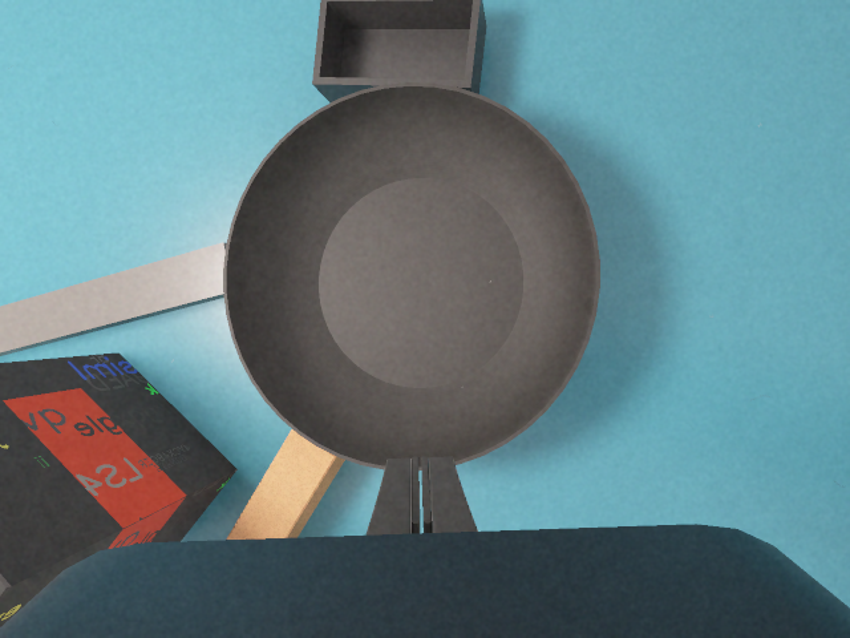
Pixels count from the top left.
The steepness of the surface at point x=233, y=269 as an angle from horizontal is 85 degrees.
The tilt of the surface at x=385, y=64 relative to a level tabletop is 0 degrees.
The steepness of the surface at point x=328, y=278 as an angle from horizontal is 0 degrees.
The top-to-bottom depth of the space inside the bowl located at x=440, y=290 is 0.039 m.
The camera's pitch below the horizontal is 78 degrees.
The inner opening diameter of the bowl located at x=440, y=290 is 0.167 m.
